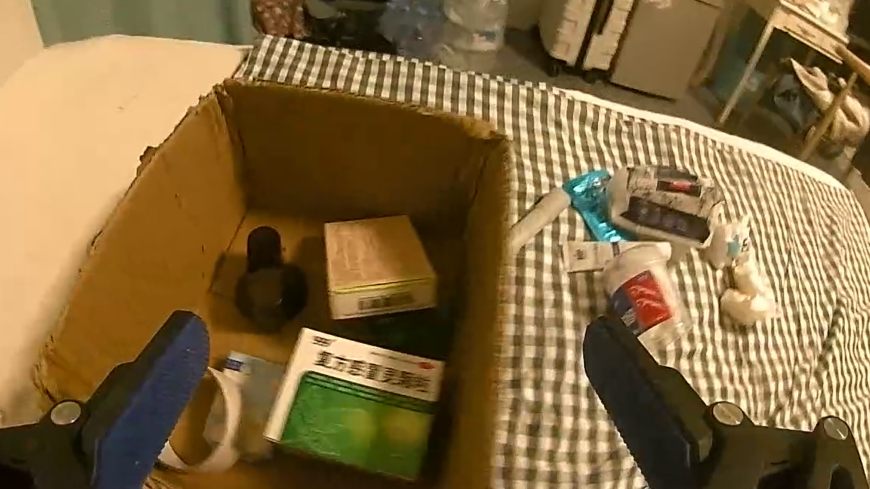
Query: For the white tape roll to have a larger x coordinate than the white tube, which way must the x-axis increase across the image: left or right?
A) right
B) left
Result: B
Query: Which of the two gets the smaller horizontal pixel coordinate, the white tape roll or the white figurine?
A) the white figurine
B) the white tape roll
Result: B
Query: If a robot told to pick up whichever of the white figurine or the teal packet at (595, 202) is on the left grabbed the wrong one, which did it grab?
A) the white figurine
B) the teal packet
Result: A
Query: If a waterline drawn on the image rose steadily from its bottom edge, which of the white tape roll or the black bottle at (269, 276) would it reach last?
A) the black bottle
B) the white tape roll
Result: A
